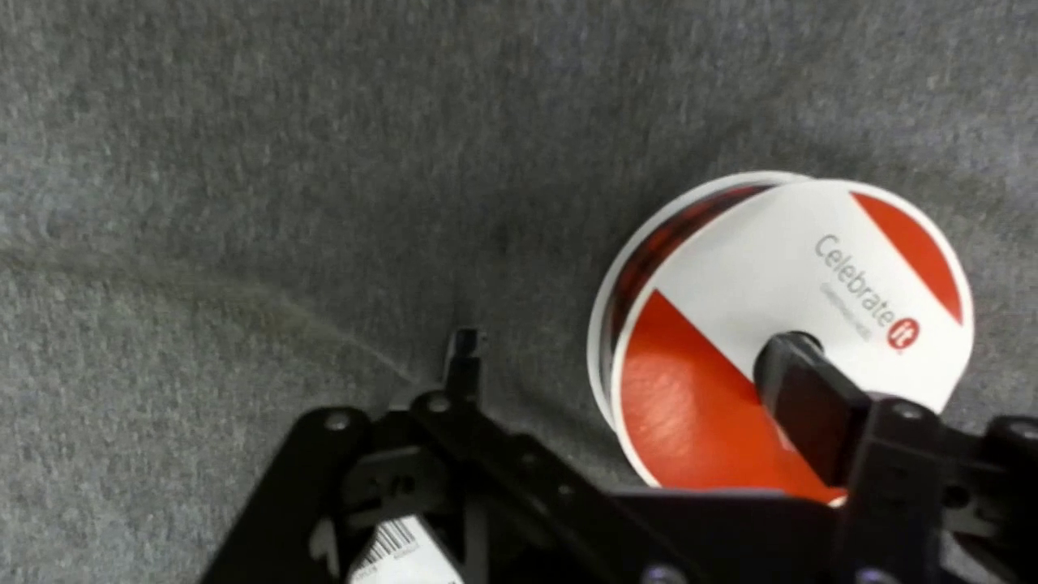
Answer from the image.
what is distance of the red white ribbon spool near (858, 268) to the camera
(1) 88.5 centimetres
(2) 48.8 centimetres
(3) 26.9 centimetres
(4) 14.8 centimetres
4
